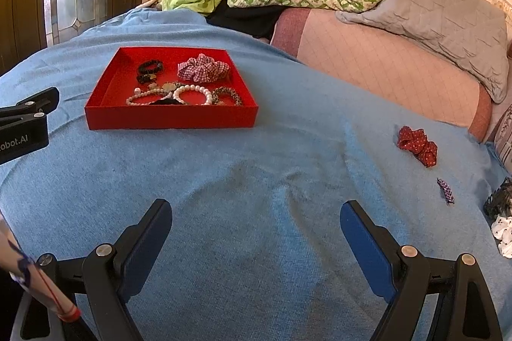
### Estimate, in the real 3D scene, the distance from the red tray located at 169,118 to the grey pillow located at 439,19.
78.3 cm

### Let me know the depth of the red dotted scrunchie located at 417,146.
34.2 cm

### Tell me the width of the checked scrunchie located at 202,68 in the real world.
9.7 cm

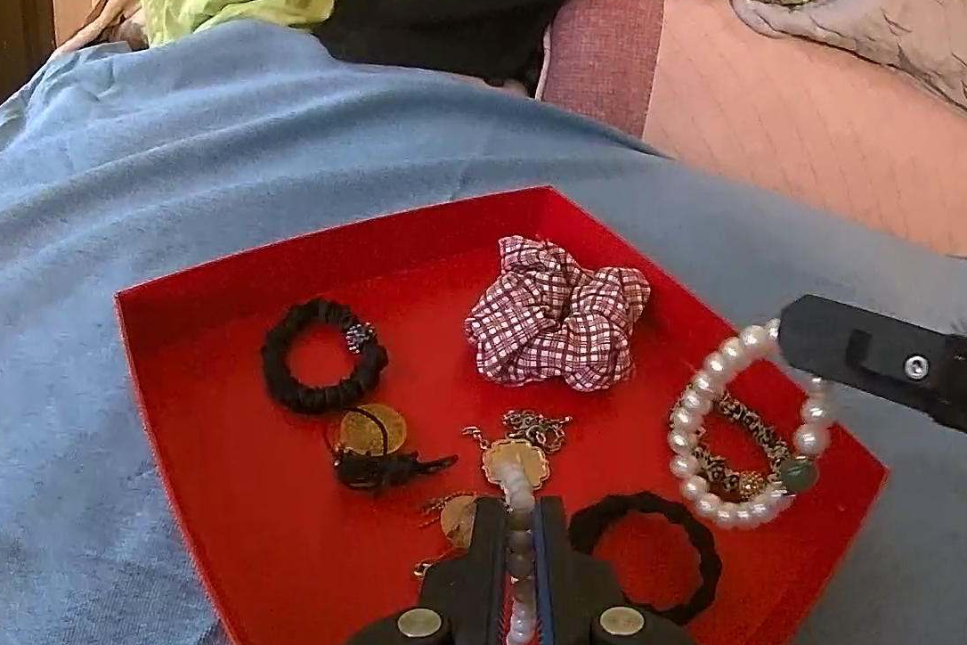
### Estimate, in the real 3D scene, the distance from the black scrunchie located at 325,356 to the red tray located at 196,347.
5.8 cm

### Let me know the depth of the red tray located at 196,347.
20.2 cm

